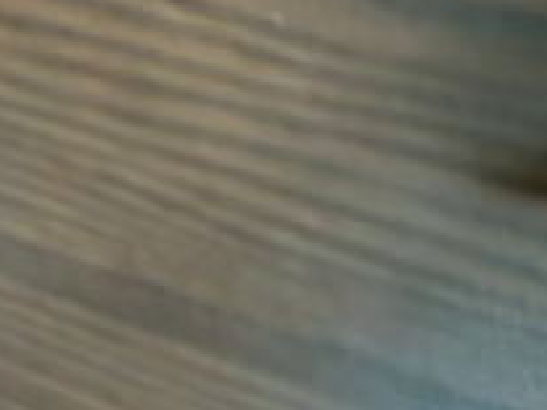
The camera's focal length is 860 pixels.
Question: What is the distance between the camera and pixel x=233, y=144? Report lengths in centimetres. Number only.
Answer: 14.5

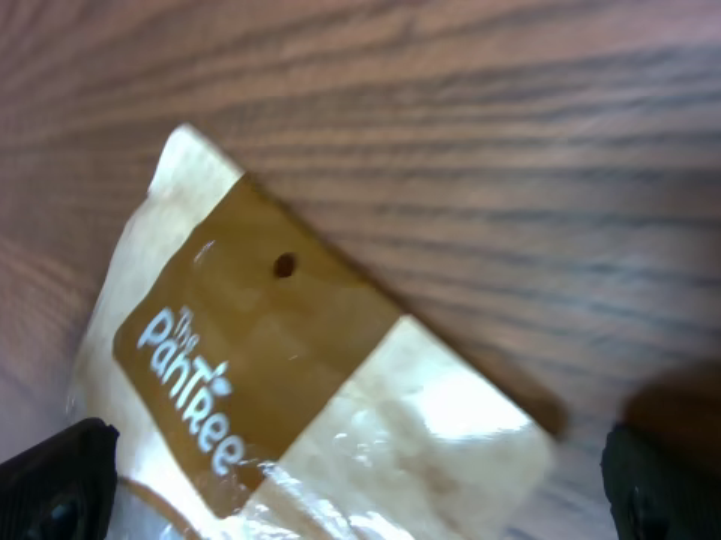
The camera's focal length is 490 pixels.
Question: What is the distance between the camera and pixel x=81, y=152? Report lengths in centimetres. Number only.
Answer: 21.0

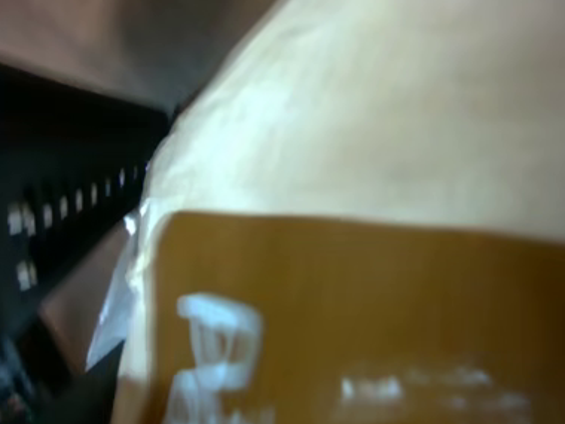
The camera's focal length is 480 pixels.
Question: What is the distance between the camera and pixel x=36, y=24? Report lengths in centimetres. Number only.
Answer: 26.5

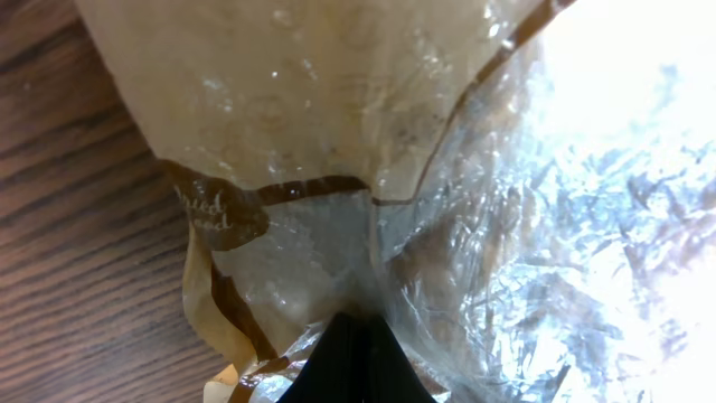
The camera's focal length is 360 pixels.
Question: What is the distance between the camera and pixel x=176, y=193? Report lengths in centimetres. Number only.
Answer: 8.4

